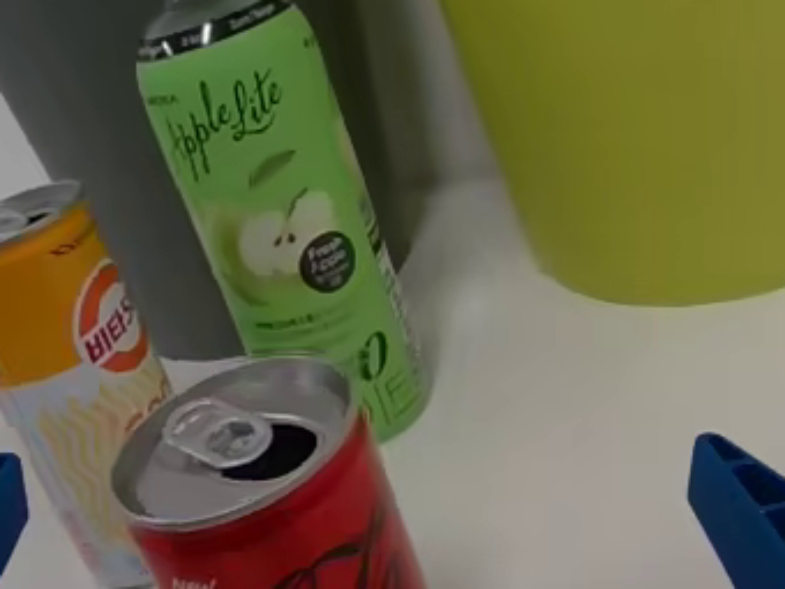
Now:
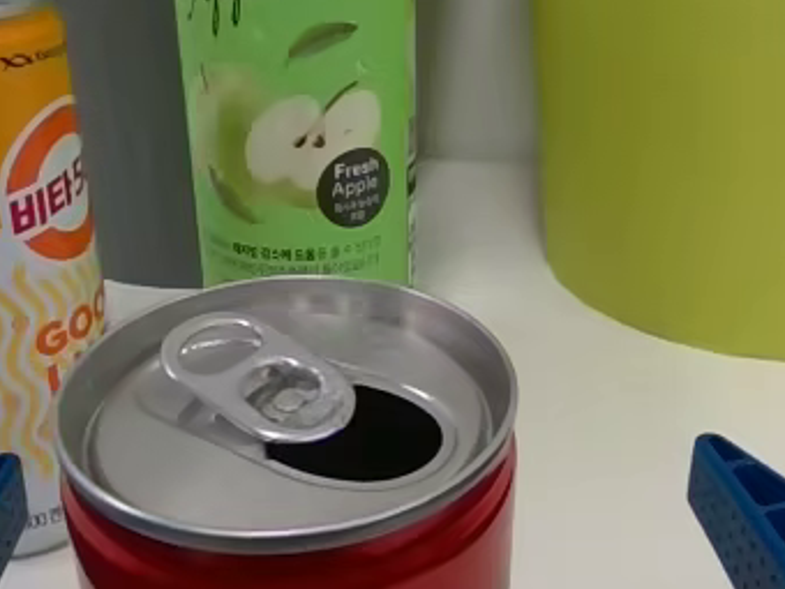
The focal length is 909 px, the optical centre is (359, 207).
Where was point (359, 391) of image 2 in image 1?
[274, 427]
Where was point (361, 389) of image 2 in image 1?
[275, 425]
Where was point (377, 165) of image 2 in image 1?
[341, 241]
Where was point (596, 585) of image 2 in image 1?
[565, 512]
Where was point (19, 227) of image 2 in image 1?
[94, 357]
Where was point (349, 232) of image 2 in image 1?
[333, 294]
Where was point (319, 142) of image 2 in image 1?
[291, 238]
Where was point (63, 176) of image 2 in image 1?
[116, 314]
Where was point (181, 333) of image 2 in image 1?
[174, 417]
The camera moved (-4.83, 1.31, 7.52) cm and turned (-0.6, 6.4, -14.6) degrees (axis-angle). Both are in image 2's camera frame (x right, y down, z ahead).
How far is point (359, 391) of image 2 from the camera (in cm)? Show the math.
Same point in image 1: (274, 427)
Lens distortion: small
Corrected for the turn = (274, 427) rotated by (0.6, -6.4, 14.6) degrees = (119, 379)
Parallax in x = 119 - 359 = -240 px
Pixels from centre = 119 - 359 = -240 px
Depth = (focal length * move right - pixels from centre * move ahead) / parallax = (909 * (-4.83) - (-240) * 7.52) / (-240) = (-4390.47 - (-1804.8)) / (-240) = -2585.67 / (-240) = 10.8 cm
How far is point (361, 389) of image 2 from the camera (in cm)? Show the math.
Same point in image 1: (275, 425)
Lens distortion: small
Corrected for the turn = (275, 425) rotated by (0.6, -6.4, 14.6) degrees = (120, 378)
Parallax in x = 120 - 361 = -241 px
Pixels from centre = 120 - 359 = -239 px
Depth = (focal length * move right - pixels from centre * move ahead) / parallax = (909 * (-4.83) - (-239) * 7.52) / (-241) = (-4390.47 - (-1797.28)) / (-241) = -2593.19 / (-241) = 10.8 cm
